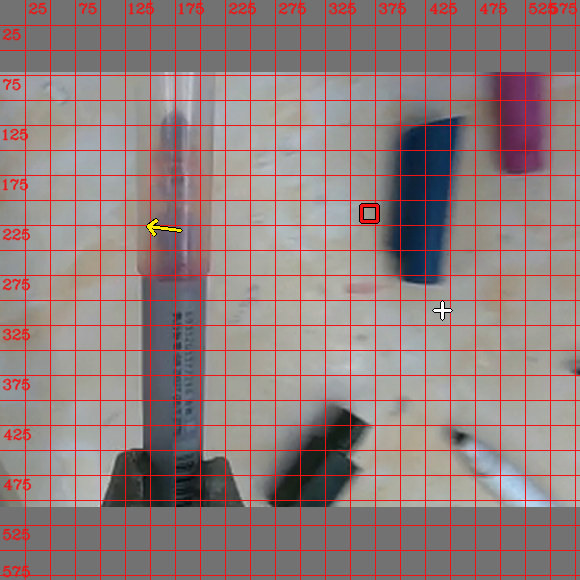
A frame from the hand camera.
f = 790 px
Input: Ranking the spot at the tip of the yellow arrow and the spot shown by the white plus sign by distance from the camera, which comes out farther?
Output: The spot shown by the white plus sign
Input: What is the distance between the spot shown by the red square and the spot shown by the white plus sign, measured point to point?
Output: 3.4 cm
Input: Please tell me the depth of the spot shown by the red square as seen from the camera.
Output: 21.3 cm
